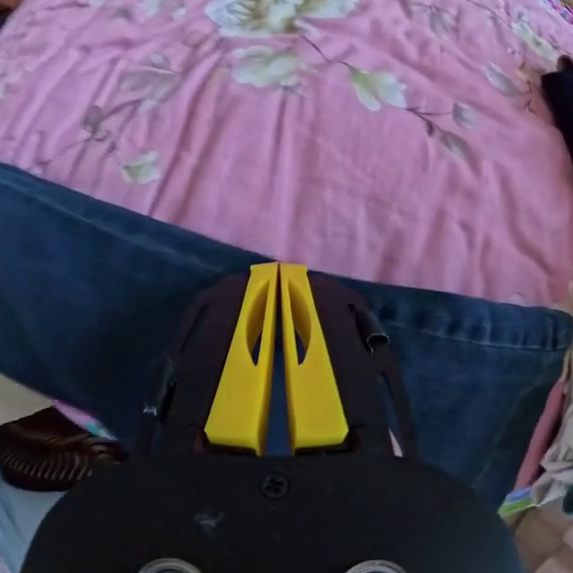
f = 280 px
point [429, 234] depth estimate (centimeters)	21
point [265, 114] z-depth (centimeters)	21
point [484, 259] z-depth (centimeters)	21
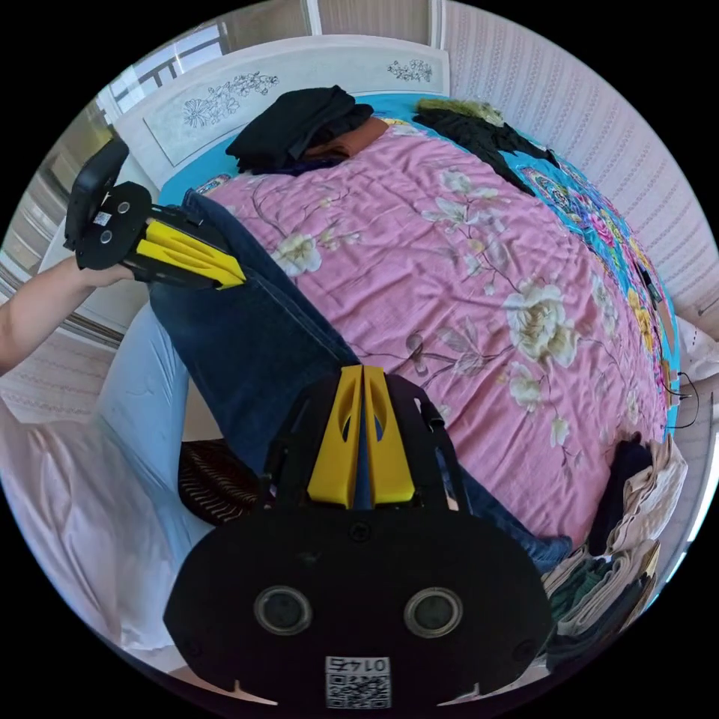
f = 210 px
point [329, 266] depth estimate (centimeters)	33
point [389, 325] z-depth (centimeters)	31
point [274, 244] z-depth (centimeters)	34
